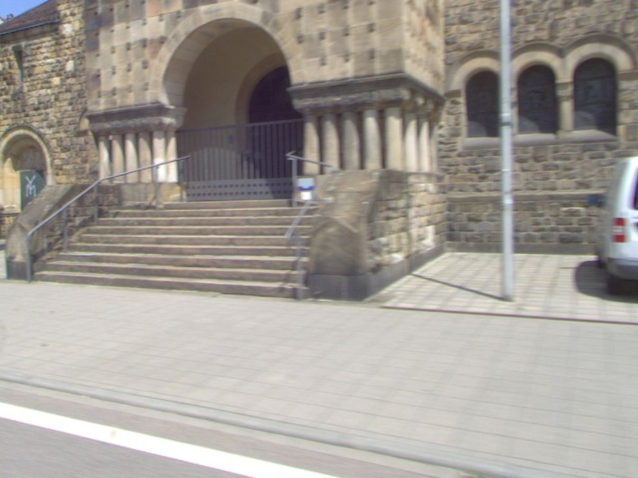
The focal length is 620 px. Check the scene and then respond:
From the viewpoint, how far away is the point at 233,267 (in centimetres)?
1044

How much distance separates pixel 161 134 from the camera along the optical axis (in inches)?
525

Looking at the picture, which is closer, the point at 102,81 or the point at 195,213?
the point at 195,213

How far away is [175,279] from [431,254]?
213 inches

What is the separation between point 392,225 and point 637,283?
3326 mm

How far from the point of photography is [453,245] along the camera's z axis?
1470cm

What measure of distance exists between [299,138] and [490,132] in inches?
177

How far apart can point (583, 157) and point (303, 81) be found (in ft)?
19.5

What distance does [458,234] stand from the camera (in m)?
14.6

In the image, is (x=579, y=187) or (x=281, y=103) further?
(x=281, y=103)

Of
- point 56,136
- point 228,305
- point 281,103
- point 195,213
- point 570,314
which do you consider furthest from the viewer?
point 56,136

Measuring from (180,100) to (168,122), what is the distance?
67cm

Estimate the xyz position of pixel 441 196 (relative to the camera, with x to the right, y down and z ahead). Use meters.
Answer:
(2.51, -0.90, 13.93)

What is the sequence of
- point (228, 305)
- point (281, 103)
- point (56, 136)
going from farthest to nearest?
point (56, 136) > point (281, 103) > point (228, 305)

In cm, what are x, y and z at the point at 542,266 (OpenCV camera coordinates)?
(402, 47, 1247)

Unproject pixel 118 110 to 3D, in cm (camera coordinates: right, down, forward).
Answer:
(-451, -279, 1348)

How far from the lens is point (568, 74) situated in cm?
1369

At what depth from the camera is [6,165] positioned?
65.8 ft

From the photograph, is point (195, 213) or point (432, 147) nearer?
point (195, 213)

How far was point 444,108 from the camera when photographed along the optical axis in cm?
1456

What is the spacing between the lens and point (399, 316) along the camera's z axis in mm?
8186

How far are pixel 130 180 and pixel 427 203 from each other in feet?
21.0

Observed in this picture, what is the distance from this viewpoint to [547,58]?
1378 centimetres
